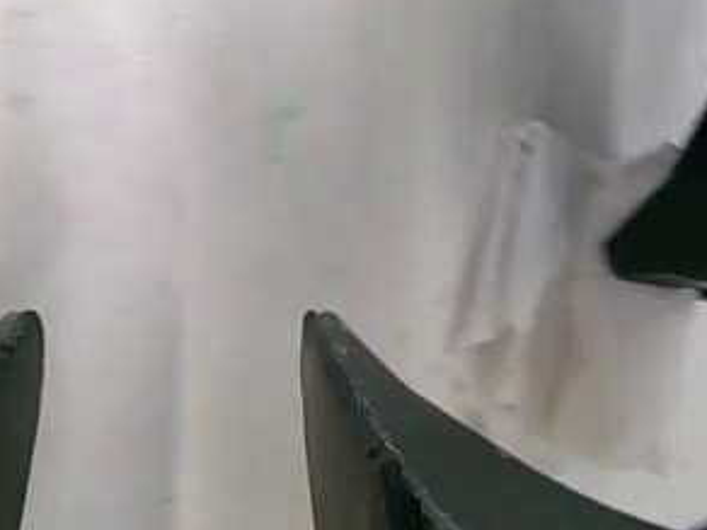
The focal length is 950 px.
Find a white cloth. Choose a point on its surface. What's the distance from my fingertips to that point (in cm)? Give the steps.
Where the fingertips would meet: at (174, 328), depth ~ 14.8 cm
White cloth: at (567, 352), depth ~ 28.3 cm
Ahead = object depth - fingertip depth = 28.3 - 14.8 = 13.5 cm
Right of the fingertips ~ 11.1 cm
Down from the fingertips ~ 3.0 cm
Distance = sqrt(ahead**2 + right**2 + down**2) = sqrt(13.5**2 + 11.1**2 + 3.0**2) = 17.7 cm
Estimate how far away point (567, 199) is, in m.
0.278
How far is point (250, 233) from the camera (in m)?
0.210
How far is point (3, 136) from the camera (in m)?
0.175
